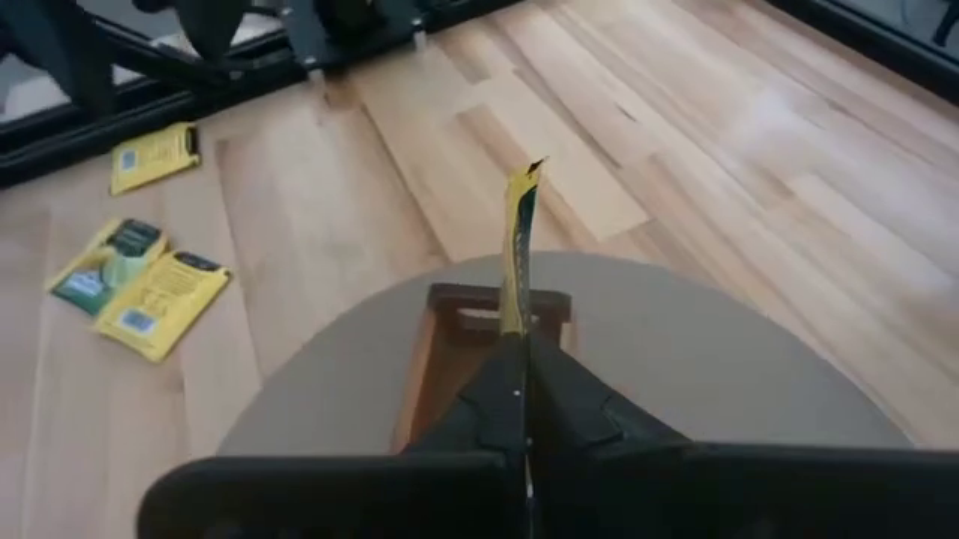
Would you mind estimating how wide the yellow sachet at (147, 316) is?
about 7.4 centimeters
